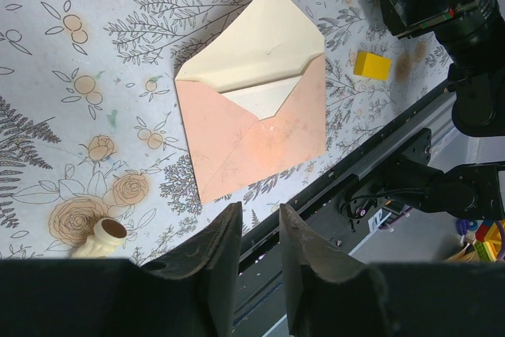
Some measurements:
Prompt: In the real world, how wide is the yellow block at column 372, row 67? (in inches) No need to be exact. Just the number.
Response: 1

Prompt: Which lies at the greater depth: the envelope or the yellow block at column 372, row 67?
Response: yellow block

